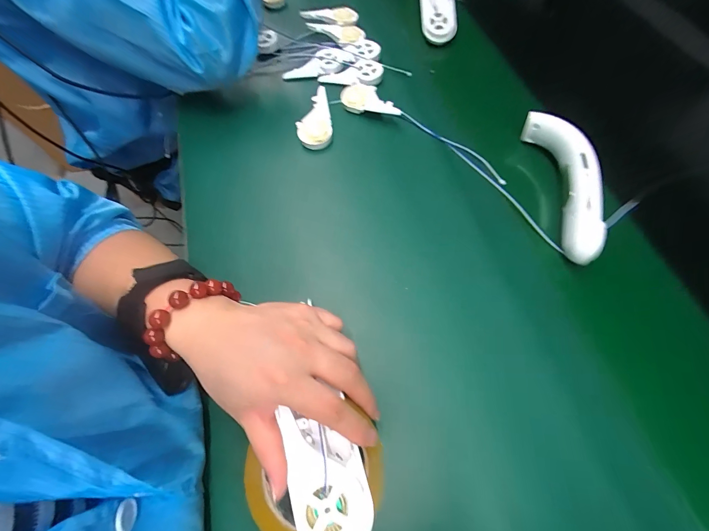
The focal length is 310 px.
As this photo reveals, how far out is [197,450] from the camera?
10.02 inches

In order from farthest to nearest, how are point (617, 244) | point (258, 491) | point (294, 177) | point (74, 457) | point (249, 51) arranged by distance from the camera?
point (294, 177), point (249, 51), point (617, 244), point (258, 491), point (74, 457)

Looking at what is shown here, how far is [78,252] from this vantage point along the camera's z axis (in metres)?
0.267

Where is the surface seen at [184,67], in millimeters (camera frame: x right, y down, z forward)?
(-223, -259, 400)

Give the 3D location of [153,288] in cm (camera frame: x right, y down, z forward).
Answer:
(-16.1, 1.8, 24.5)

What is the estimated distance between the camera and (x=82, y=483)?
15.9cm

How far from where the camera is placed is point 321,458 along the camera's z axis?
21.2 centimetres

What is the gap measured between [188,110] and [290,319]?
0.424 m

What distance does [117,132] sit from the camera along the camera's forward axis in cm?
51.3

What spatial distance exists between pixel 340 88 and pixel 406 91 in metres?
0.125

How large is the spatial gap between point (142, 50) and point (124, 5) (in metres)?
0.047

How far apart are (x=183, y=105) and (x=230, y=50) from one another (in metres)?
0.130

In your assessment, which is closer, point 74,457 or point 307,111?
point 74,457

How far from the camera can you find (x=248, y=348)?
217 mm

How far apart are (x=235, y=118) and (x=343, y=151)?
0.176m

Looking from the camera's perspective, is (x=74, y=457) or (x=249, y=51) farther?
(x=249, y=51)

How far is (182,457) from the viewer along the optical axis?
9.45 inches

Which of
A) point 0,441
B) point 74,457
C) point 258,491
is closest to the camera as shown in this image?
point 0,441

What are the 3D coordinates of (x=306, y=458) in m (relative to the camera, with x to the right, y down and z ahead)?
(-0.034, 0.134, 0.212)

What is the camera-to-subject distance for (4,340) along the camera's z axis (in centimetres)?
16.7

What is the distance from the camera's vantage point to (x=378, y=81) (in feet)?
1.468

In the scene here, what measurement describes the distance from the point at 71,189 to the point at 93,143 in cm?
36.5
